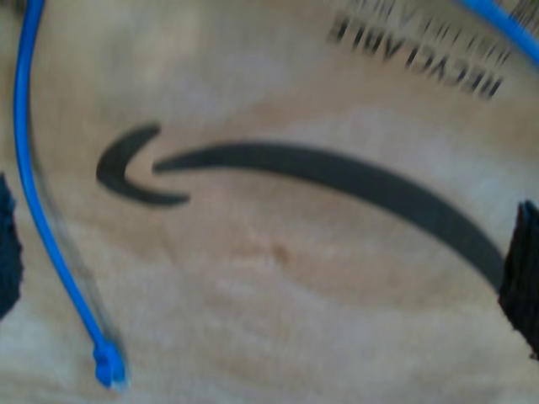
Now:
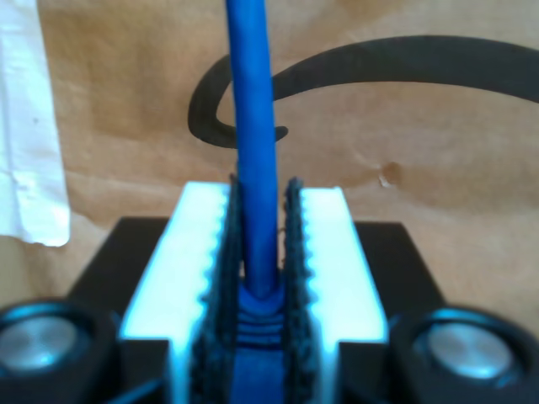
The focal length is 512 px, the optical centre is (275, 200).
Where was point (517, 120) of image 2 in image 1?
[393, 235]
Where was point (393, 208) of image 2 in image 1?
[275, 285]
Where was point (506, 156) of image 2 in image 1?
[379, 263]
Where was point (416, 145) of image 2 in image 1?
[304, 236]
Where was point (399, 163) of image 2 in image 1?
[287, 248]
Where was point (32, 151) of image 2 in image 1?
out of view
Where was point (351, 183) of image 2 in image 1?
[241, 256]
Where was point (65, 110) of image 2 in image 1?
out of view
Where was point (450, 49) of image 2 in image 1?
[347, 163]
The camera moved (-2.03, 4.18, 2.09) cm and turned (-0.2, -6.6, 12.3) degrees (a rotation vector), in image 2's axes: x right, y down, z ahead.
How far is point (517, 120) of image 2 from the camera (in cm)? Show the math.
Match in image 1: (393, 235)
Lens distortion: small
Without the rotation = (393, 235) rotated by (0.2, 6.6, -12.3) degrees = (461, 201)
Shift in y = 201 - 120 = 81 px
Pixels from centre = 201 - 200 = 1 px
Depth = (focal length * move down - pixels from centre * move ahead) / shift = (512 * 4.18 - 1 * 2.09) / 81 = (2140.16 - 2.09) / 81 = 2138.07 / 81 = 26.4 cm
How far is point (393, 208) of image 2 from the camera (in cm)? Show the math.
Match in image 1: (275, 285)
Lens distortion: small
Without the rotation = (275, 285) rotated by (0.2, 6.6, -12.3) degrees = (352, 276)
Shift in y = 276 - 208 = 68 px
Pixels from centre = 276 - 200 = 76 px
Depth = (focal length * move down - pixels from centre * move ahead) / shift = (512 * 4.18 - 76 * 2.09) / 68 = (2140.16 - 158.84) / 68 = 1981.32 / 68 = 29.1 cm
